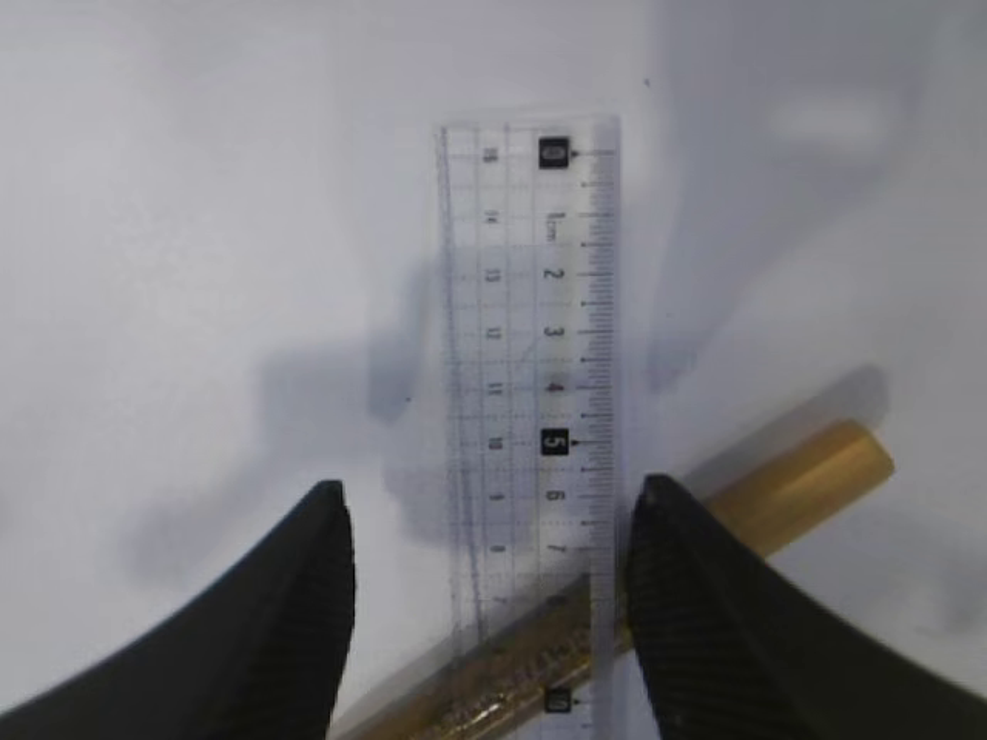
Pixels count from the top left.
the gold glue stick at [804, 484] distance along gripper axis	1.4cm
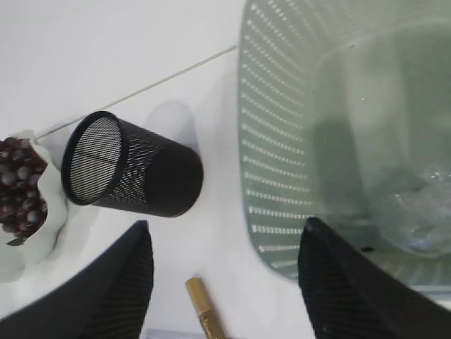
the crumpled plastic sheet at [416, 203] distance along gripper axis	9.5cm
